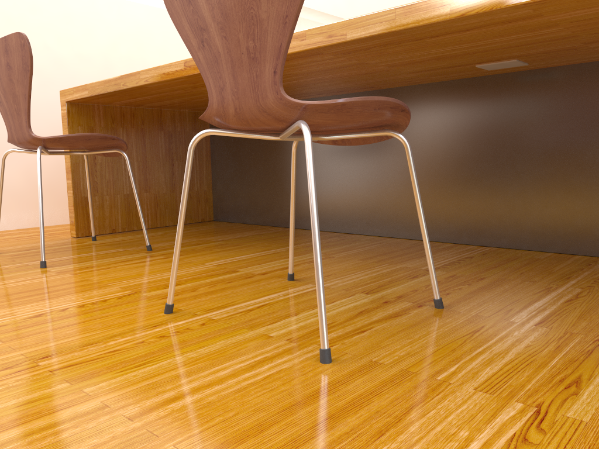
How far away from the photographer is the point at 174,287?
104cm

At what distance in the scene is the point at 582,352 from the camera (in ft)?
2.58

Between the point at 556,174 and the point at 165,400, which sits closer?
the point at 165,400

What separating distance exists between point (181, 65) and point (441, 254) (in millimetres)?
983

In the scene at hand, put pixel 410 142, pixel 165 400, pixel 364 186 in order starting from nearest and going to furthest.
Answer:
pixel 165 400 → pixel 410 142 → pixel 364 186

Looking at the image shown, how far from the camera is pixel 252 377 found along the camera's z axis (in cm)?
72

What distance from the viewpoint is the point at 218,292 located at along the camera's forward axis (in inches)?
47.3

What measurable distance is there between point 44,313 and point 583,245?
4.74 feet

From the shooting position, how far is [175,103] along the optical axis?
225cm

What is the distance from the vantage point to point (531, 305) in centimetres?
104

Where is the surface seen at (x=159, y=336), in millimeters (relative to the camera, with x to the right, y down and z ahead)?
(-243, 195, 904)

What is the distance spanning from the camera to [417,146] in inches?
73.4

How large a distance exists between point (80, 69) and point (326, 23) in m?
2.38

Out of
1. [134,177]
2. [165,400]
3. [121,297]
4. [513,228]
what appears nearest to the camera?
[165,400]

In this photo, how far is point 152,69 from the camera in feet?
5.45

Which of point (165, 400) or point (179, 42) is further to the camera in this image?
point (179, 42)

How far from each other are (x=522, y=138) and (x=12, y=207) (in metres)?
2.28

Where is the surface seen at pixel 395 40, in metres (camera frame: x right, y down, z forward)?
(0.21, -0.41, 1.15)

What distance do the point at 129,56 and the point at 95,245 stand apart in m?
1.42

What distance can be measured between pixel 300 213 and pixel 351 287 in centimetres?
108

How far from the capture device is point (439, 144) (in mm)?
1807

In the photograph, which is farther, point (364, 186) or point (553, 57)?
point (364, 186)

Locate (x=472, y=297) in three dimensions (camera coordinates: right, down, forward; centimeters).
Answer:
(37, 16, 111)
